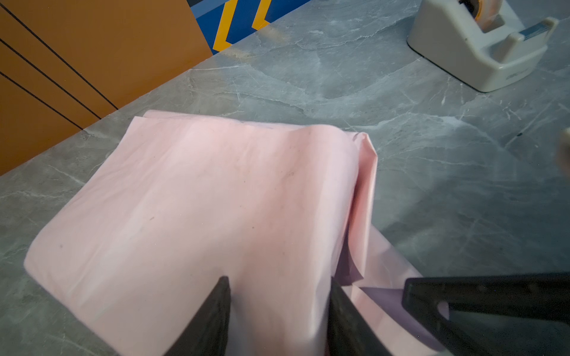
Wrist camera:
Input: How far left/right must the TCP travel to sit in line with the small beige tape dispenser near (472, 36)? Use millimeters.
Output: 189 millimeters to the right
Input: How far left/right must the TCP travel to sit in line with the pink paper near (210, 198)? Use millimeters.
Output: 38 millimeters to the left
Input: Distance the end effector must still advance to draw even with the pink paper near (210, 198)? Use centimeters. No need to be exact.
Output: 4 centimeters
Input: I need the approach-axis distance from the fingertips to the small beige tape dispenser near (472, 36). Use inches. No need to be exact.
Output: 6 inches
